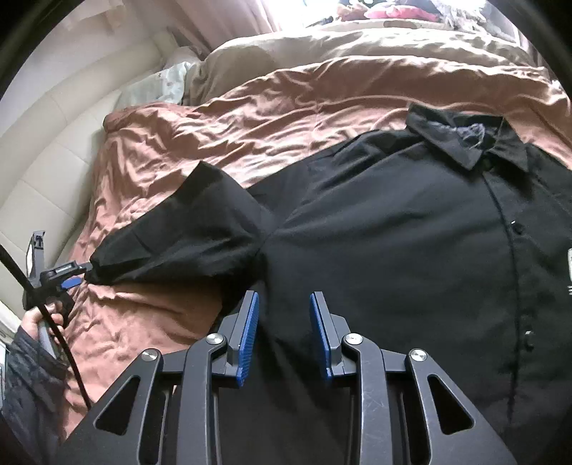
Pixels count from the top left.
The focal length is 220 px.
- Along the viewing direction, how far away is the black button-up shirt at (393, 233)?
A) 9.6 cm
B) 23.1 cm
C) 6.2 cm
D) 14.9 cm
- D) 14.9 cm
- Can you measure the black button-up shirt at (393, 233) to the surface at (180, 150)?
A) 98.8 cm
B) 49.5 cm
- B) 49.5 cm
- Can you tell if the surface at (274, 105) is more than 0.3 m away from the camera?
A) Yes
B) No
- A) Yes
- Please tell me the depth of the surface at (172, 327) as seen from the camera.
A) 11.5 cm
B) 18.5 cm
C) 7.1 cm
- B) 18.5 cm
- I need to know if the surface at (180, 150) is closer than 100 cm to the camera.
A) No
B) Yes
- B) Yes
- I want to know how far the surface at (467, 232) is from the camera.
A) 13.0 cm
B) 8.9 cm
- A) 13.0 cm
